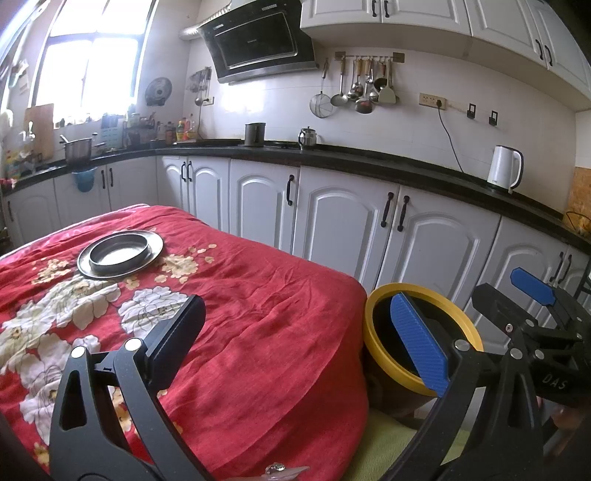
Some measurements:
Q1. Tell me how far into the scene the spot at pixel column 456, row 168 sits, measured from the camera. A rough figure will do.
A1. approx. 100cm

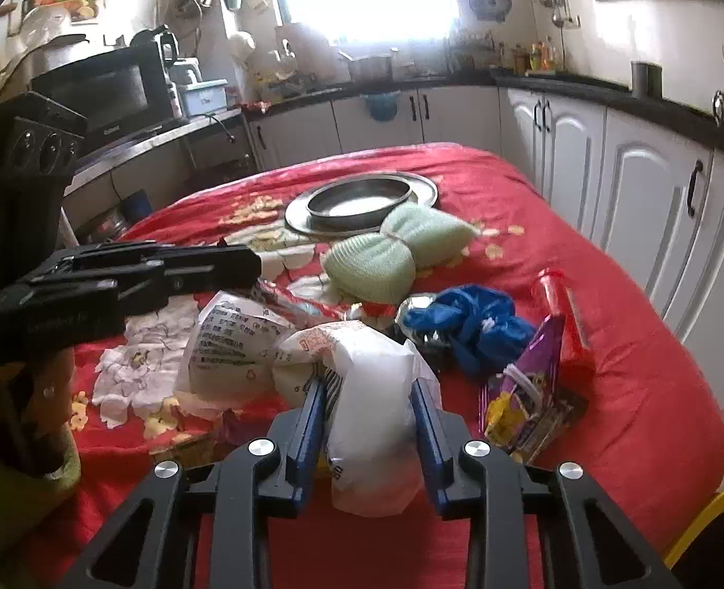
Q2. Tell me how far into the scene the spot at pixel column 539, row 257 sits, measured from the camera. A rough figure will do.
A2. approx. 26cm

